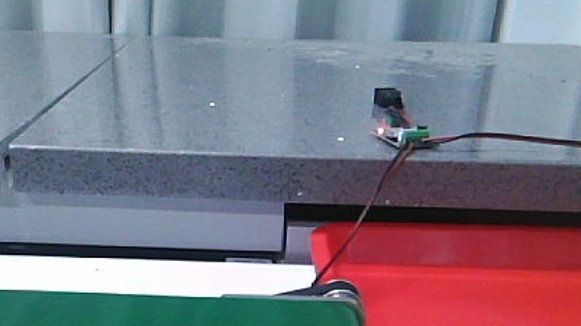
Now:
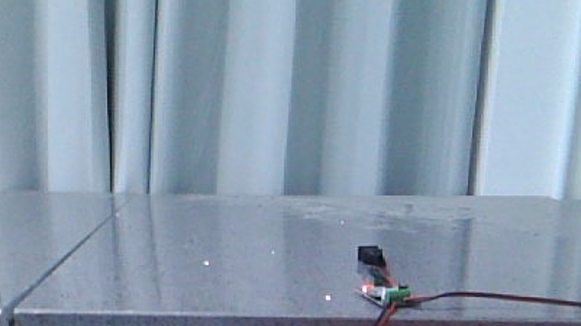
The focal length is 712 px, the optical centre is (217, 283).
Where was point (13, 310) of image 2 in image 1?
[9, 146]
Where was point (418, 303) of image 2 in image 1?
[436, 144]
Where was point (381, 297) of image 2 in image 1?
[398, 138]
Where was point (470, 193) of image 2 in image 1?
[494, 40]
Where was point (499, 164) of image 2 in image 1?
[528, 8]
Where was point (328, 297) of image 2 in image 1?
[340, 139]
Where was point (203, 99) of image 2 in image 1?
out of view
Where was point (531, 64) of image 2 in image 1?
out of view
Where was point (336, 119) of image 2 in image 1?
out of view
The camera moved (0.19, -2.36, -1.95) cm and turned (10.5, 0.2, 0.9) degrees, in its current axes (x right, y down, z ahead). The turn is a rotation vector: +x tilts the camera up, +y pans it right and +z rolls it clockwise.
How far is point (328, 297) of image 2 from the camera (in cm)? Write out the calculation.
Same point in image 1: (340, 139)
Lens distortion: small
Corrected for the turn = (340, 139) rotated by (-10.5, -0.2, -0.9) degrees = (334, 270)
Shift in y = 270 - 297 = -27 px
Pixels from centre = 270 - 283 = -13 px
Depth = (focal length * move down - pixels from centre * move ahead) / shift = (712 * (-2.36) - (-13) * (-1.95)) / (-27) = (-1680.32 - 25.35) / (-27) = -1705.67 / (-27) = 63.2 cm
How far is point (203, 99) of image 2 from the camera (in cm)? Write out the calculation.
Same point in image 1: out of view, so can't triangulate
Estimated depth ~ 120.3 cm
